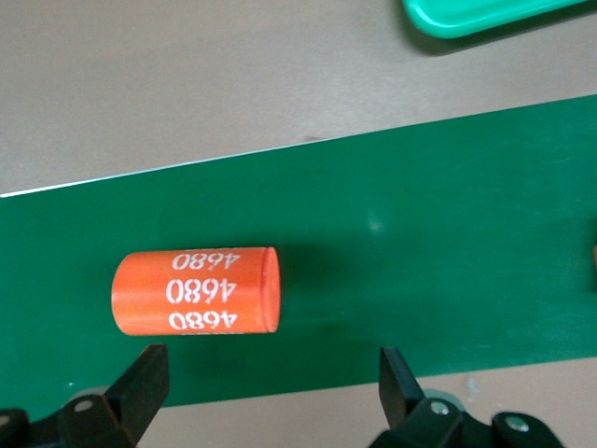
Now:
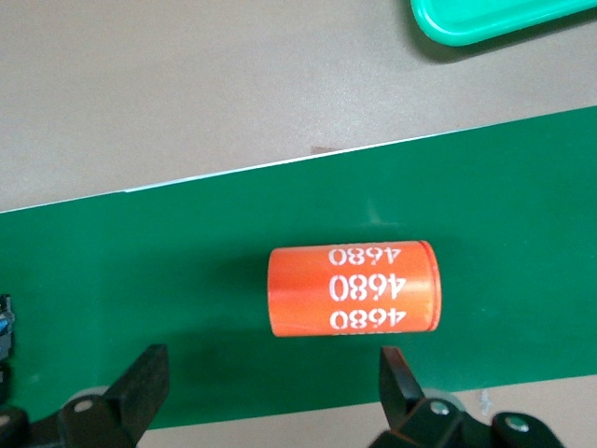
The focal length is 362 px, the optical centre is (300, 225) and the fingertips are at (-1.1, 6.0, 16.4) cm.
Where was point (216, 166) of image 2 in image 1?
[210, 154]
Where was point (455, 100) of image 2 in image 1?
[446, 92]
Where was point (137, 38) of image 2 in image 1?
[134, 27]
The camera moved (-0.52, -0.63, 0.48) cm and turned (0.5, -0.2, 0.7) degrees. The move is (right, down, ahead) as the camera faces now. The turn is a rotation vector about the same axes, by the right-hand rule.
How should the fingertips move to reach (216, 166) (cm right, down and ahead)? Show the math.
Match in image 1: (210, 154)
Lens distortion: small
With the camera's turn undone = (210, 154) rotated by (-0.5, 0.2, -0.7) degrees = (211, 158)
Parallax in y = 158 - 166 = -8 px, too small to triangulate
Depth by eye ≈ 27.5 cm
Right of the camera = (x - centre x) × depth / focal length = (216 - 300) × 27.5 / 362 = -6.4 cm
Down from the camera = (y - centre y) × depth / focal length = (166 - 225) × 27.5 / 362 = -4.5 cm
Offset = (right, down, depth) - fingertips = (-6.4, -4.5, 27.5) - (-1.1, 6.0, 16.4) = (-5.3, -10.5, 11.1) cm
Is that point where the fingertips would close? no
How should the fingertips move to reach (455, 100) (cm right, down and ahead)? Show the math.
Match in image 1: (446, 92)
Lens distortion: small
With the camera's turn undone = (446, 92) rotated by (-0.5, 0.2, -0.7) degrees = (445, 94)
Parallax in x = 445 - 455 = -10 px
Pixels from centre = 445 - 300 = 145 px
Depth = (focal length × move right - pixels from centre × move ahead) / parallax = (362 × (-0.52) - 145 × 0.48) / (-10) = (-188.24 - 69.6) / (-10) = -257.84 / (-10) = 25.8 cm
Right of the camera = (x - centre x) × depth / focal length = (455 - 300) × 25.8 / 362 = 11.0 cm
Down from the camera = (y - centre y) × depth / focal length = (100 - 225) × 25.8 / 362 = -8.9 cm
Offset = (right, down, depth) - fingertips = (11.0, -8.9, 25.8) - (-1.1, 6.0, 16.4) = (12.1, -14.9, 9.4) cm
Is that point where the fingertips would close? no
